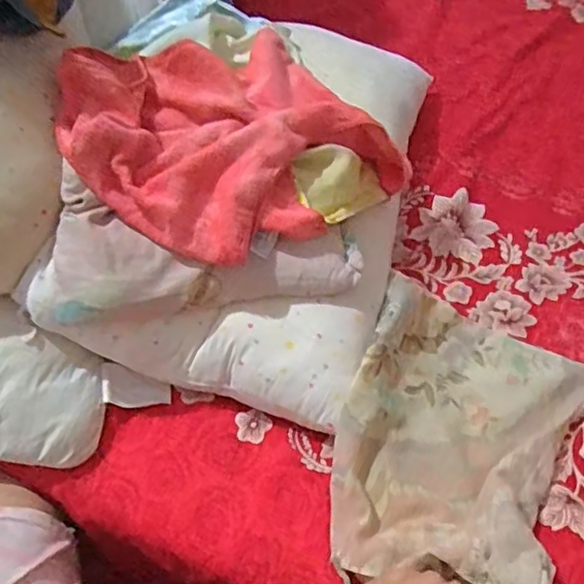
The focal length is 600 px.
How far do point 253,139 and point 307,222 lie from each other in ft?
0.336

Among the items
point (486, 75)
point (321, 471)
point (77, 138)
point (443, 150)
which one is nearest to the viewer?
point (77, 138)

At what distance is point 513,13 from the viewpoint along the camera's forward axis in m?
1.177

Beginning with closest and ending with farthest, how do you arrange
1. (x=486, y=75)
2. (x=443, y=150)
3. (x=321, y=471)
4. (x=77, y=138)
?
(x=77, y=138)
(x=321, y=471)
(x=443, y=150)
(x=486, y=75)

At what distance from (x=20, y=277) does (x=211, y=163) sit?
8.93 inches

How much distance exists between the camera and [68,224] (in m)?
0.604

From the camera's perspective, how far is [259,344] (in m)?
0.635

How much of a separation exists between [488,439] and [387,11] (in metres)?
0.845

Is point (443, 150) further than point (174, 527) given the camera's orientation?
Yes

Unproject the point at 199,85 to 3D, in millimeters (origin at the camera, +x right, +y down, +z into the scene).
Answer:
(-99, -222, 649)

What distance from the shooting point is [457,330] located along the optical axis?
0.743m

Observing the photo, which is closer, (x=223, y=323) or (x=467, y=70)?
(x=223, y=323)

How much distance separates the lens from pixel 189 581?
583mm

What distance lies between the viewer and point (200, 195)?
60.9 cm

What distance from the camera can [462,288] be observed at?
0.790 metres

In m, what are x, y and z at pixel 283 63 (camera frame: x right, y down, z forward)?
(-0.011, -0.278, 0.735)

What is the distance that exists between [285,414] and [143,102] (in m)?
0.365

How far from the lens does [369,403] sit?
622 millimetres

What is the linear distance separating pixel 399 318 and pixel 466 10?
77.9 cm

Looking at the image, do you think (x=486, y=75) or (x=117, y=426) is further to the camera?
(x=486, y=75)

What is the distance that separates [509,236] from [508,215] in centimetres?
3.9

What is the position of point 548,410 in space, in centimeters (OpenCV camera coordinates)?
(29.1, 13.4, 68.6)

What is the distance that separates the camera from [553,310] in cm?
77.6
